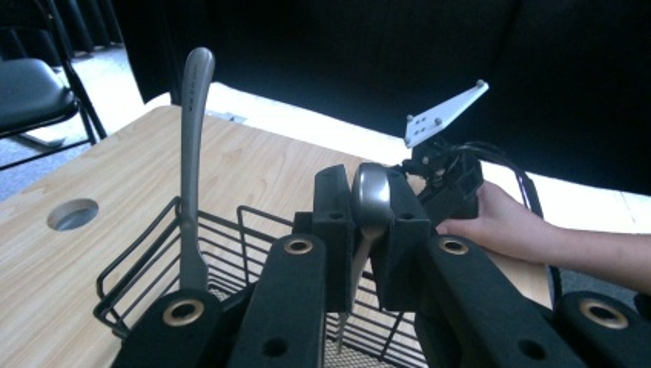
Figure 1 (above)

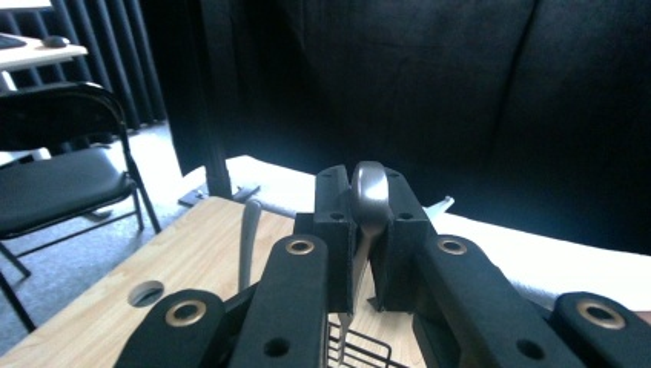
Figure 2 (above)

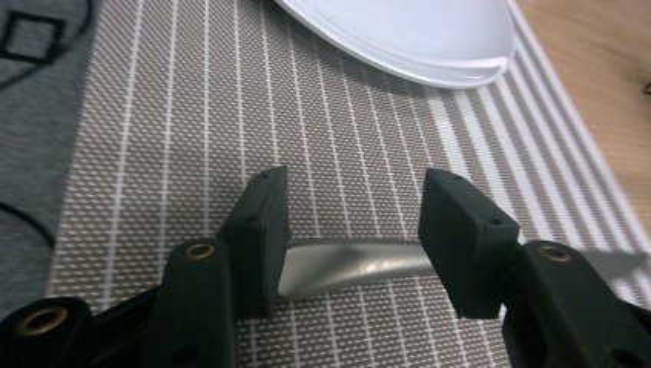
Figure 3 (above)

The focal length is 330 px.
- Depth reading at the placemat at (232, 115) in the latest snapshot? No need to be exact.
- 0.13 metres.
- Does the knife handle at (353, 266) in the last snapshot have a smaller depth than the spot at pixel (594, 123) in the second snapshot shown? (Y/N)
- Y.
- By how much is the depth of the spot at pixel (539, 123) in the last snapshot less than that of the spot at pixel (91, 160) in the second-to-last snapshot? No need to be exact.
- 0.94 metres.
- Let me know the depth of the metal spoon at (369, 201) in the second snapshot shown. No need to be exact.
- 0.08 metres.
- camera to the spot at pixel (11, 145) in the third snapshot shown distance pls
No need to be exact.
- 0.64 metres.
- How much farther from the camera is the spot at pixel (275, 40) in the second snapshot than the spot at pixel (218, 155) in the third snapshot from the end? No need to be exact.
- 0.92 metres.
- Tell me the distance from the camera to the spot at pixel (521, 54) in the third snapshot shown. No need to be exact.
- 0.26 metres.
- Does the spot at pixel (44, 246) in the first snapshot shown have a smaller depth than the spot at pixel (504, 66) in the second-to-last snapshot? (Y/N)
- Y.
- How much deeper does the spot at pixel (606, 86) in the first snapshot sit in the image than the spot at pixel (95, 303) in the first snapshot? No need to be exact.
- 0.67 metres.
